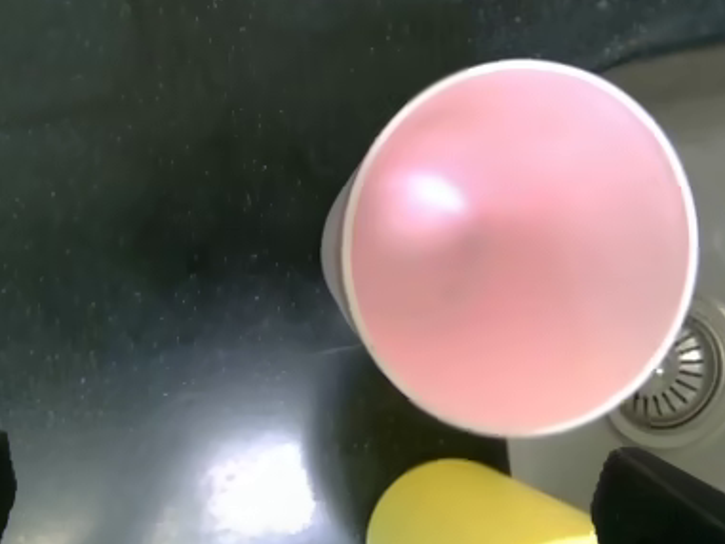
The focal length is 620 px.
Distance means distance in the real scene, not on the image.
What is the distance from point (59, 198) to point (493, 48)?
6.20 inches

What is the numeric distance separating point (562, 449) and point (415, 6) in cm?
16.5

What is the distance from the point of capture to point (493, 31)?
22.7 cm

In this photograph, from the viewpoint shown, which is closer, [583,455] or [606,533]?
[606,533]

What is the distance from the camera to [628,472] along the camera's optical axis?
0.095 metres

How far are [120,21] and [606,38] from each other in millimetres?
171

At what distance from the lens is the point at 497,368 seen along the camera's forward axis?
159 mm

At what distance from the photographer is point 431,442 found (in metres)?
0.221

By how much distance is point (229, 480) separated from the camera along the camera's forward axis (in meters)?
0.202

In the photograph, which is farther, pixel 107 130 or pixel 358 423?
pixel 358 423

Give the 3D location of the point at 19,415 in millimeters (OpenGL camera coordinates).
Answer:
(-110, -46, -184)

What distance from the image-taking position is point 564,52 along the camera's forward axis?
0.234m

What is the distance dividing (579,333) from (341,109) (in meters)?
0.108

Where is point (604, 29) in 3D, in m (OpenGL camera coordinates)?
(0.086, 0.087, -0.239)

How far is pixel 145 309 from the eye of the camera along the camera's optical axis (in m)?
0.195

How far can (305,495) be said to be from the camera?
20.9cm

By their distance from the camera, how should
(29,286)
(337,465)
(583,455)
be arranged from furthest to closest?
(583,455)
(337,465)
(29,286)
